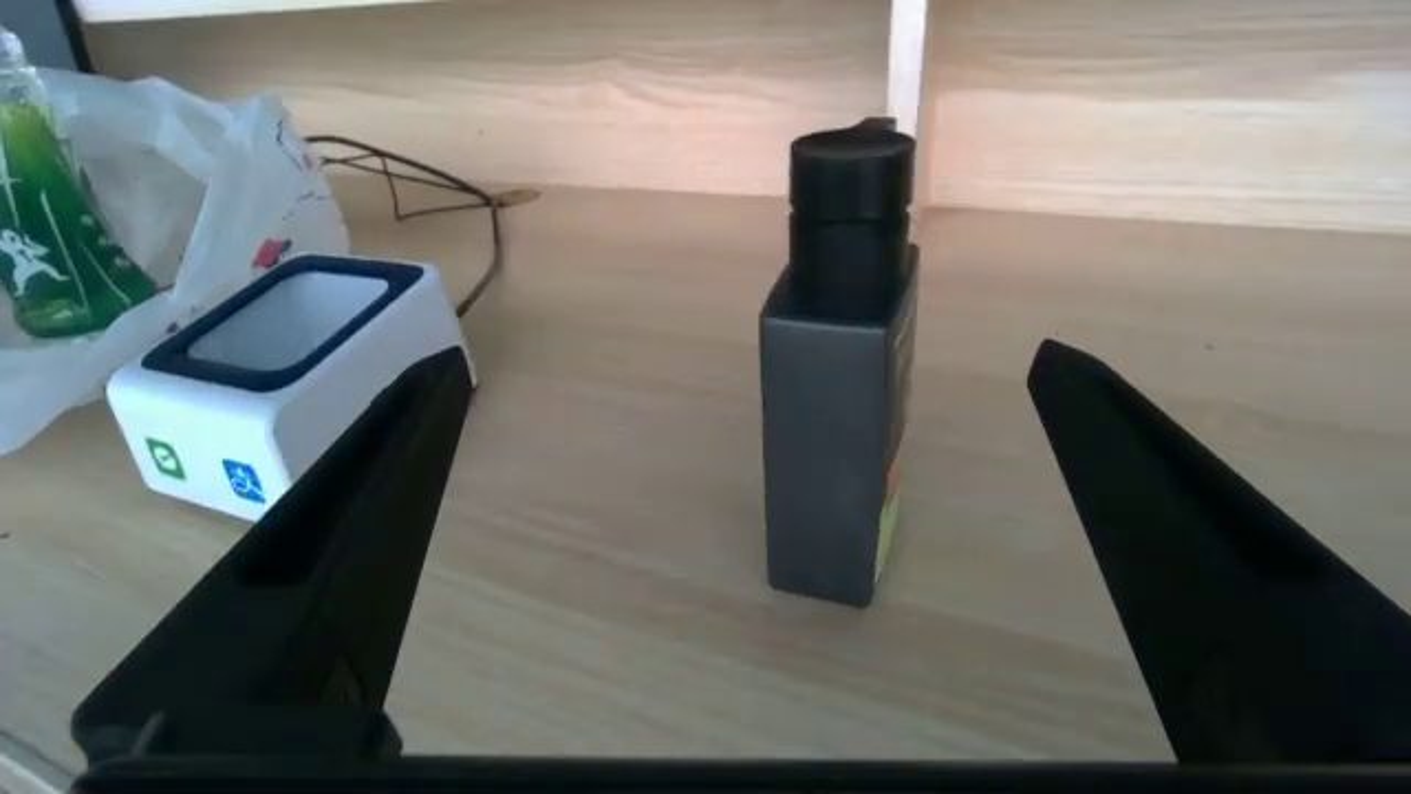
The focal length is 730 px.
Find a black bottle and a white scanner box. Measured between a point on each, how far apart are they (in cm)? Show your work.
Black bottle: pixel (841, 307), depth ~ 18.4 cm
White scanner box: pixel (248, 393), depth ~ 26.8 cm
Offset in the image plane ~ 20.4 cm
Depth offset = 26.8 - 18.4 = 8.4 cm
Total distance = sqrt(offset in the image plane**2 + depth offset**2) = sqrt(20.4**2 + 8.4**2) = 22.1 cm
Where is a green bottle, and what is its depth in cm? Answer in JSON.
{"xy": [76, 283], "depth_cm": 43.2}
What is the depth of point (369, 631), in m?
0.08
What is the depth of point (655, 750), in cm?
20.5
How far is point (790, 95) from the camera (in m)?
0.54
